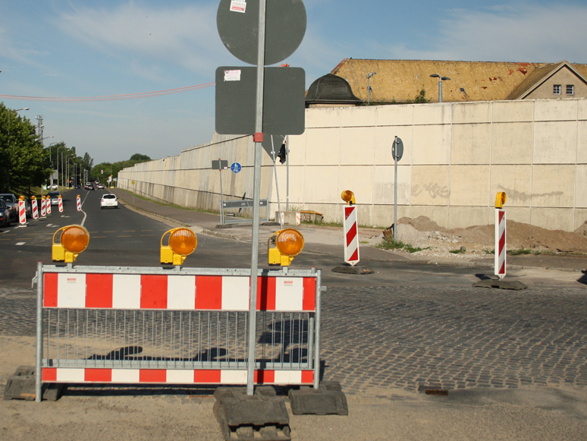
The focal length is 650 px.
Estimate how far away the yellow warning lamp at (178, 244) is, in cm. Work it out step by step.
Edges: (178, 227), (178, 265)
Real span ≈ 28.1 cm
Apparent span = 265 - 227 = 38 px
Distance = focal length · real span / apparent span = 650 · 28.1 / 38 = 480.7 cm
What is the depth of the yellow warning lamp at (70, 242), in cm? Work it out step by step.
Edges: (70, 224), (70, 264)
Real span ≈ 28.8 cm
Apparent span = 264 - 224 = 40 px
Distance = focal length · real span / apparent span = 650 · 28.8 / 40 = 468.0 cm
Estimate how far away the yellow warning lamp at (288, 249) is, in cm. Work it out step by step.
Edges: (285, 228), (285, 266)
Real span ≈ 28.9 cm
Apparent span = 266 - 228 = 38 px
Distance = focal length · real span / apparent span = 650 · 28.9 / 38 = 494.3 cm
